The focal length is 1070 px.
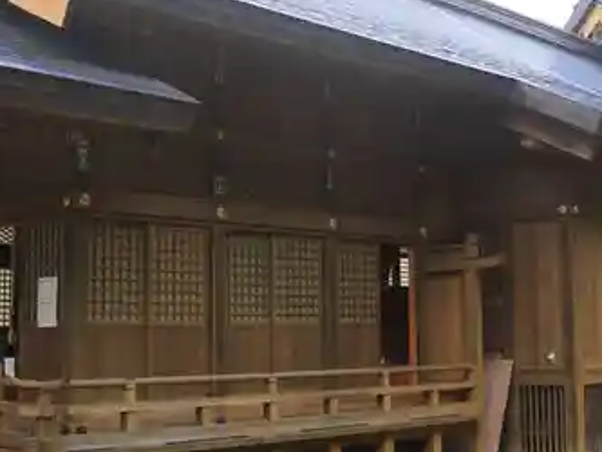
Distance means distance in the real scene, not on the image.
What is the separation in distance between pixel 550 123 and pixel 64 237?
15.8 ft

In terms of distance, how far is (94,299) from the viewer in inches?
344

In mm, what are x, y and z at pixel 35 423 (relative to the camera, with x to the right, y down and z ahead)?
(-1949, 1452, 7817)

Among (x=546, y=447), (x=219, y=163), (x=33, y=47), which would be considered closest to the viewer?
(x=33, y=47)

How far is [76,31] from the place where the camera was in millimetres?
8595

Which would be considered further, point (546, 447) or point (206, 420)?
point (546, 447)

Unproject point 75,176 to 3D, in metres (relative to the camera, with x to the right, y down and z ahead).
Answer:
(-1.81, -0.40, 8.55)

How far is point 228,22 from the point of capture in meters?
8.24

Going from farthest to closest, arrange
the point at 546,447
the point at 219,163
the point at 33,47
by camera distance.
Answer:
the point at 546,447 > the point at 219,163 > the point at 33,47

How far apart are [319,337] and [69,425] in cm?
316

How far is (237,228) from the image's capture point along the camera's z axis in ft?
32.2

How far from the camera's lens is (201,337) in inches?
374

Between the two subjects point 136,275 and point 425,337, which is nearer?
point 136,275

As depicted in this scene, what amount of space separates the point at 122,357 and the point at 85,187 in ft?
4.80

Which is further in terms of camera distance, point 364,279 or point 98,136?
point 364,279

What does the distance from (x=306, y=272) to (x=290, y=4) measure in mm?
2600

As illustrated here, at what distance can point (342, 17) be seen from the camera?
11.2 metres

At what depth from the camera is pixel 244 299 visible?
32.4 feet

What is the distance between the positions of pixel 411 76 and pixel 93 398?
3.94 m

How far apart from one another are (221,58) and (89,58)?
1.62 metres

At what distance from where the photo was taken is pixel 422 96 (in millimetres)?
11047

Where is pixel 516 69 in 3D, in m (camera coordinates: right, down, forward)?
(2.49, -1.81, 12.55)

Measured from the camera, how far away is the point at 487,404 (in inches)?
450
